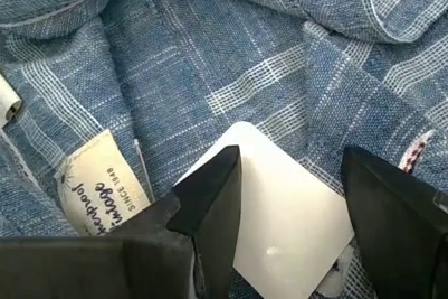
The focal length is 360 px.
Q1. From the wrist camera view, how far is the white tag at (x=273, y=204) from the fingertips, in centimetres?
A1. Around 1.3cm.

